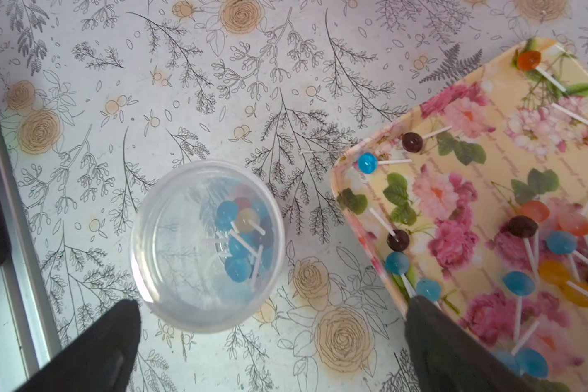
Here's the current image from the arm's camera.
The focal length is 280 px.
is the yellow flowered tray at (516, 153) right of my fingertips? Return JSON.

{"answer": true}

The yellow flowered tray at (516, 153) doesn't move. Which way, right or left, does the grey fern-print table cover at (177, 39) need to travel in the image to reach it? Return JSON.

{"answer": "right"}

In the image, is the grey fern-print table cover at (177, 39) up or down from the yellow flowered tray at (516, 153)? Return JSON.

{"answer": "up"}

